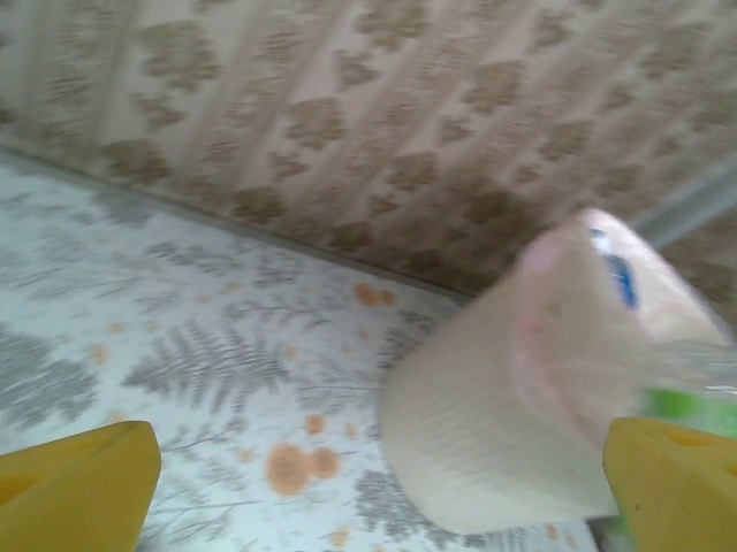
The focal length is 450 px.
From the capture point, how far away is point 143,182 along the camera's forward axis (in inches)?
19.59

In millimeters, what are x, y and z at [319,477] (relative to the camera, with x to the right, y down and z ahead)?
(-51, 194, 431)

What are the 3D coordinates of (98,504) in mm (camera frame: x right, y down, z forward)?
(-47, 39, 76)

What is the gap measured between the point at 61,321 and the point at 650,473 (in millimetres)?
419

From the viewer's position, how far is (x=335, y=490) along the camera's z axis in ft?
1.42

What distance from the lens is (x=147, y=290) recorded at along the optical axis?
0.43 meters

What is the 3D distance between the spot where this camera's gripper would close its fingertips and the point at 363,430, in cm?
42.3

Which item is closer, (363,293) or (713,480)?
(713,480)

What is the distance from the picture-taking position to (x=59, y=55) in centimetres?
37.7

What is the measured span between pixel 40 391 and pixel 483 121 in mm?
492

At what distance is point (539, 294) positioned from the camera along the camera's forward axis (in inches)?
14.30

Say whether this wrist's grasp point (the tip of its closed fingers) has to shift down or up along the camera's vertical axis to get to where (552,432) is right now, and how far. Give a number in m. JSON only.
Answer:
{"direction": "down", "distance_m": 0.087}

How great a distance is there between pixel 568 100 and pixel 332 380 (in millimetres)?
416

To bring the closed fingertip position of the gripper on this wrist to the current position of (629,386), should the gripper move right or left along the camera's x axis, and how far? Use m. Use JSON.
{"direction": "right", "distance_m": 0.169}

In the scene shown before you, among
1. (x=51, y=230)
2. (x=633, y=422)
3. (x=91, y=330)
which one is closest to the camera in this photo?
(x=633, y=422)

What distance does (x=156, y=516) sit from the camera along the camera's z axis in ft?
1.09

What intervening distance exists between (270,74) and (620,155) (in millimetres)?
464

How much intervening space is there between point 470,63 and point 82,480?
475 millimetres

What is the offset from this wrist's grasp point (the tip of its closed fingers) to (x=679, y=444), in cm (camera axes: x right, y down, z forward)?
(5.1, -0.5, -1.7)

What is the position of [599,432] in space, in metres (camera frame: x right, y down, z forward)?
(0.159, 0.110, 0.312)

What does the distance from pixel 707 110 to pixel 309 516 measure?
2.161ft

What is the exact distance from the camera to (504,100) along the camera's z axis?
494mm

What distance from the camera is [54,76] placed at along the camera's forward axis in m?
0.39

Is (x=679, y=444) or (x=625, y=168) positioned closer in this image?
(x=679, y=444)

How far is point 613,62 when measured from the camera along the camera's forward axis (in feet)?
1.56

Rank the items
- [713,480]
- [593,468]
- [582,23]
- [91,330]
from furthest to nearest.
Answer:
[582,23] → [91,330] → [593,468] → [713,480]

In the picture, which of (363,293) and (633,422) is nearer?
(633,422)
